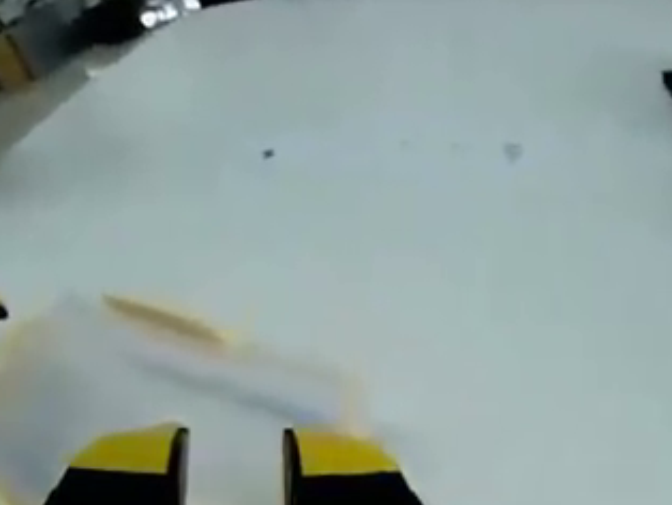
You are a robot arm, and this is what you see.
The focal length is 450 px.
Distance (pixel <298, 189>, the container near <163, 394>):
7.3 inches
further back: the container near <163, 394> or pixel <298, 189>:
Pixel <298, 189>
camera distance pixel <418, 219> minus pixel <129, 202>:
-3.2 inches
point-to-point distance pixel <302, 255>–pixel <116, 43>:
183.9 inches
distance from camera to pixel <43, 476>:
7.9 inches
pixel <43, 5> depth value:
140.6 inches
